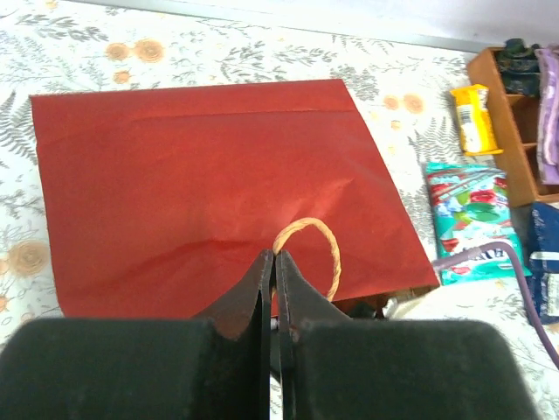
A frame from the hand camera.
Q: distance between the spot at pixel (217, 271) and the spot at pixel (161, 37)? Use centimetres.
Approx. 39.2cm
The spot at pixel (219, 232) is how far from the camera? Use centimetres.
Approx. 24.9cm
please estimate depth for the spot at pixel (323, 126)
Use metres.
Approx. 0.305m
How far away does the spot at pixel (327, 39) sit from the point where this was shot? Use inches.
Approx. 21.1in
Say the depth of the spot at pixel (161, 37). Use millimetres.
Approx. 472mm
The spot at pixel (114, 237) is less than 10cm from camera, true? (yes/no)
No
